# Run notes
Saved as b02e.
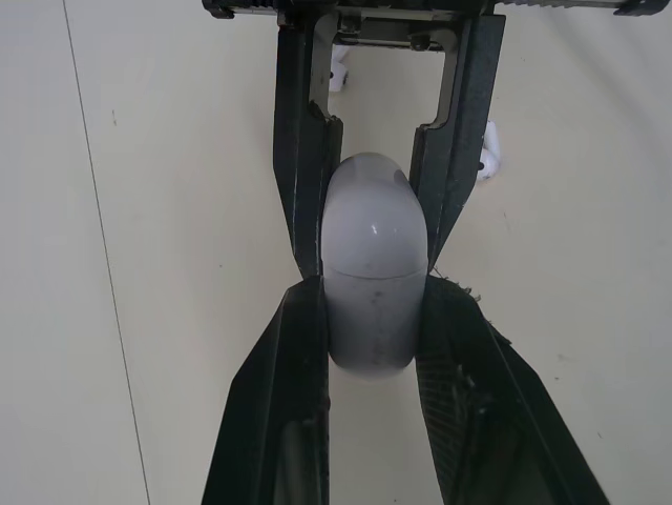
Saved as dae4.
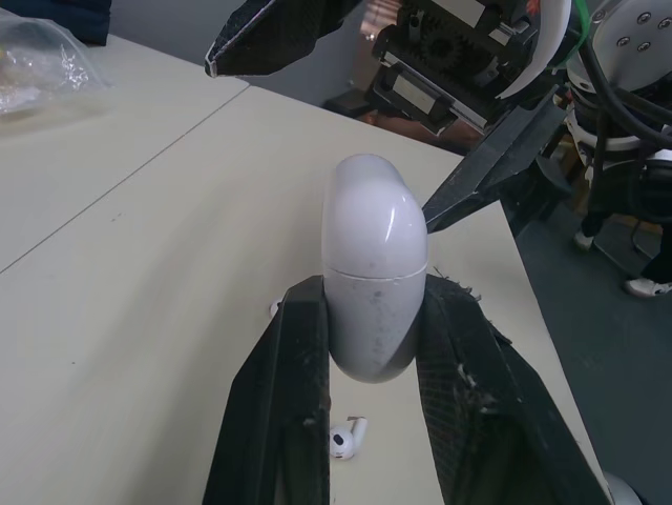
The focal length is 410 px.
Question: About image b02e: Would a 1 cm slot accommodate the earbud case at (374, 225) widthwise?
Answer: No

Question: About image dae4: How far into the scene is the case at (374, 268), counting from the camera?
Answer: I'd estimate 7 cm.

